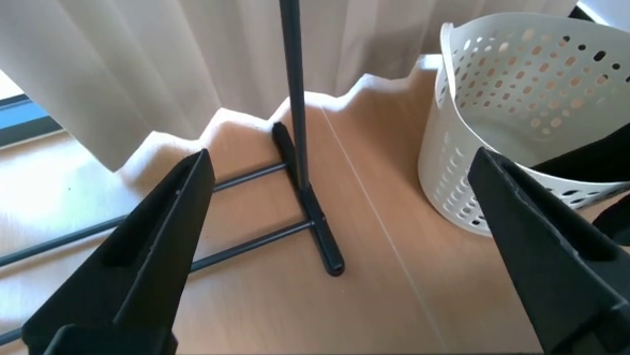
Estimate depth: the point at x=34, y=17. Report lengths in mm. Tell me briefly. About 525 mm from the camera.
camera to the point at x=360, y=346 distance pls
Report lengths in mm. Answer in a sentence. I'd say 663 mm.
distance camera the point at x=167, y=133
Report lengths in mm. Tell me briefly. Roughly 838 mm from the viewpoint.
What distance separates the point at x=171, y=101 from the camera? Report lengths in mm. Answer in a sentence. That's 730 mm.
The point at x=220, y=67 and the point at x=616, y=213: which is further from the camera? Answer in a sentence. The point at x=220, y=67 sits farther back.
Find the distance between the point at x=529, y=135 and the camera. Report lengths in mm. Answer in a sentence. The camera is 844 mm from the point at x=529, y=135.
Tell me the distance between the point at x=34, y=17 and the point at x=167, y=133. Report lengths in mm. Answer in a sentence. That's roughly 349 mm.
